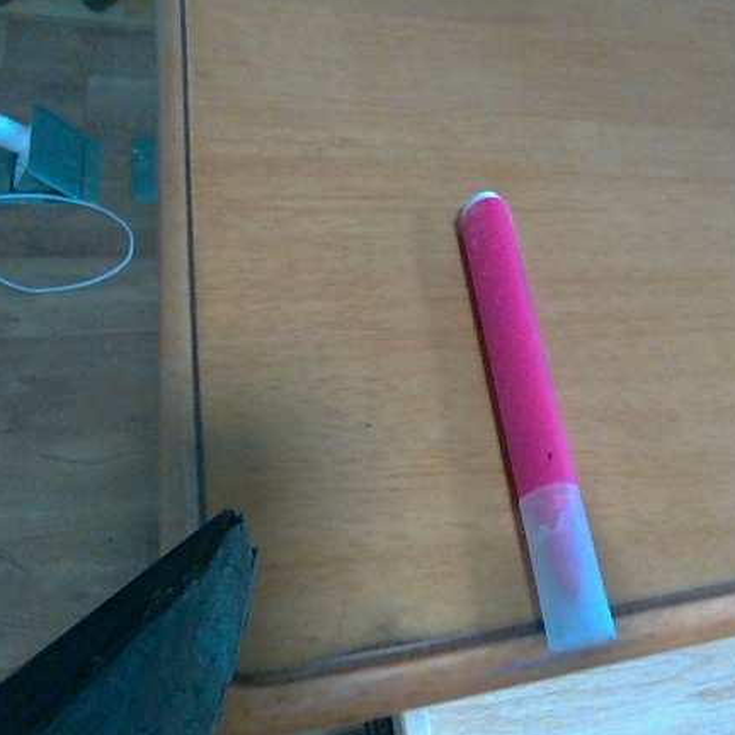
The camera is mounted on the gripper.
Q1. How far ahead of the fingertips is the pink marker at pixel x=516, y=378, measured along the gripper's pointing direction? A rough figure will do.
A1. About 0.08 metres.

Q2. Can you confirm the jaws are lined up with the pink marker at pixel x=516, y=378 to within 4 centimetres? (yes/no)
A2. Yes.

